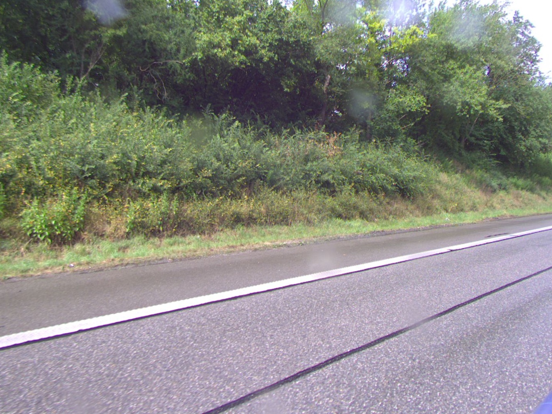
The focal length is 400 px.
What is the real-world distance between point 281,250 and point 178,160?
544cm

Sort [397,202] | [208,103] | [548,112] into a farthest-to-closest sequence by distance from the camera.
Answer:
[548,112]
[397,202]
[208,103]

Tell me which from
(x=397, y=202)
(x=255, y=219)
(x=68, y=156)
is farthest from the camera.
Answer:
(x=397, y=202)

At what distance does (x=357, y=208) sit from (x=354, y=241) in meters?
7.27

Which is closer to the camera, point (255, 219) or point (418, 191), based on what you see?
point (255, 219)

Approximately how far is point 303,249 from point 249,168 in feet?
18.7

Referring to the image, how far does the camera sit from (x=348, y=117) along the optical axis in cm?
2634

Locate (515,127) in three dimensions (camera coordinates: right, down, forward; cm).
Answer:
(2337, -757, 4154)

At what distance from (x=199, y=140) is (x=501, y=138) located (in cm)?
3674

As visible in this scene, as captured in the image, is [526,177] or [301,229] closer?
[301,229]

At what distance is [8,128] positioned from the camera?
1090cm

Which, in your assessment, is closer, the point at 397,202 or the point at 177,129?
the point at 177,129

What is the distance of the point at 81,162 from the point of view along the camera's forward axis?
1085 centimetres

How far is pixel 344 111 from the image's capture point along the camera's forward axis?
1239 inches

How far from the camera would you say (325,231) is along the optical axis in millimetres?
15708

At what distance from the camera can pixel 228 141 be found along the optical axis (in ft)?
50.7

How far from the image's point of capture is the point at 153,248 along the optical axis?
10560mm

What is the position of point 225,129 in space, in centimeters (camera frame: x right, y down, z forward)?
(-216, -319, 1708)

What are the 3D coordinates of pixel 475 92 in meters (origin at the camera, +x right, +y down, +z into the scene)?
(13.56, -7.54, 28.55)

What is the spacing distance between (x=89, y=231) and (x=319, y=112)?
1737 cm

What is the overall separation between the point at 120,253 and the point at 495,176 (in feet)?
119

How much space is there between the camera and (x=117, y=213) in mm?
11141

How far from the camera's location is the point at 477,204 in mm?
28841
